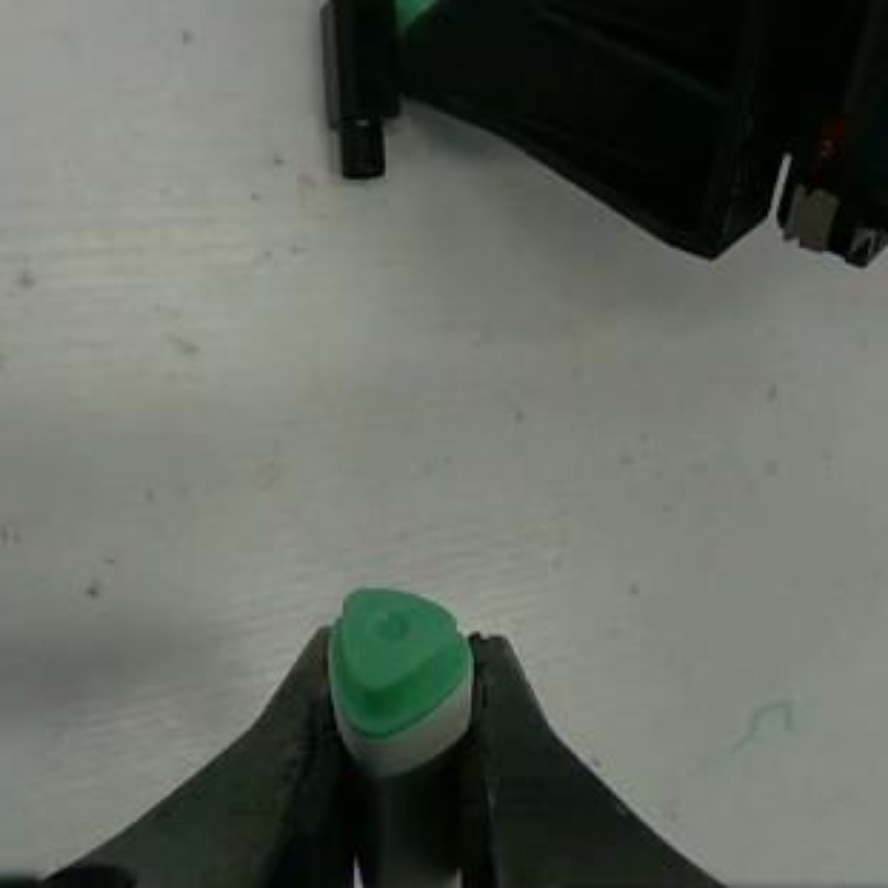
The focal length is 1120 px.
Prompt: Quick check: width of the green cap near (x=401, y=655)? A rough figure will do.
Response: 13 mm

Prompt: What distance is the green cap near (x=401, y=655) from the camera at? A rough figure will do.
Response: 96 mm

